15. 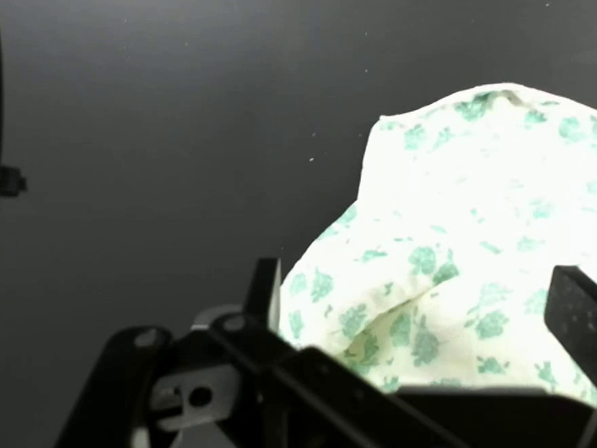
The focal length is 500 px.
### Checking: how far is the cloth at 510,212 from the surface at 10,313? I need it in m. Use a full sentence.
distance from the cloth at 510,212 to the surface at 10,313 is roughly 0.31 meters

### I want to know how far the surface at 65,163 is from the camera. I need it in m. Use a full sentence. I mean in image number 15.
From where the picture was taken, the surface at 65,163 is about 0.30 meters away.

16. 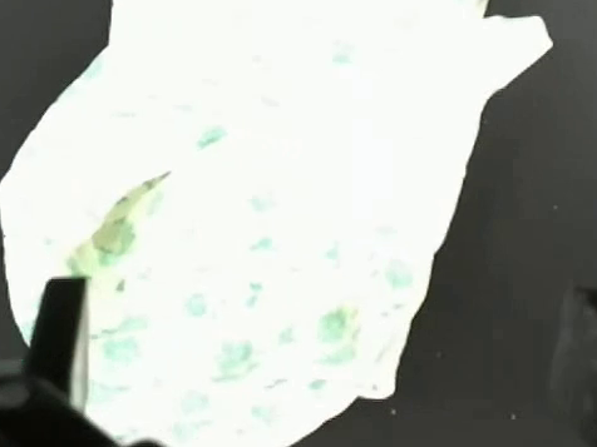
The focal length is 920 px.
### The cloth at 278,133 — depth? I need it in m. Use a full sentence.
Measured from the camera, the cloth at 278,133 is 0.32 meters away.

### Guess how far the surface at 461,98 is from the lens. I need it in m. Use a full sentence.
The distance between the lens and the surface at 461,98 is 0.32 meters.

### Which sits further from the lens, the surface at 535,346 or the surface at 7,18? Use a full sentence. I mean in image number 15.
Measured from the camera, the farther of the surface at 7,18 and the surface at 535,346 is the surface at 7,18.

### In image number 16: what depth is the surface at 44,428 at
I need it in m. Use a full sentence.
The camera depth at the surface at 44,428 is 0.11 meters.

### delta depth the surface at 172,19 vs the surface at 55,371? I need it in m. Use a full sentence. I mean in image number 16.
The camera's distance to the surface at 172,19 is greater than its distance to the surface at 55,371 by 0.21 meters.

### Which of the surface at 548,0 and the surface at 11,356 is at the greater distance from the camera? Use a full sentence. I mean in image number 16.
In terms of distance to the camera, between the surface at 548,0 and the surface at 11,356 the larger belongs to the surface at 11,356.

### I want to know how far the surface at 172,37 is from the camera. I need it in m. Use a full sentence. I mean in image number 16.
The surface at 172,37 sits 0.34 meters from the camera.

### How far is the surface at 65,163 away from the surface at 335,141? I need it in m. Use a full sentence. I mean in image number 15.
The 3D distance between the surface at 65,163 and the surface at 335,141 comes to 0.17 meters.

